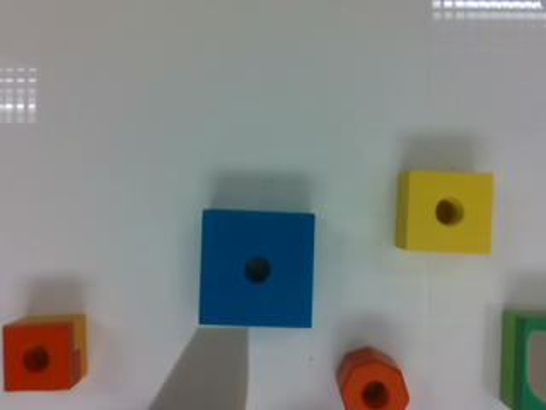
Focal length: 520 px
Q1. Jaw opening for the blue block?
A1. Approx. 68 mm

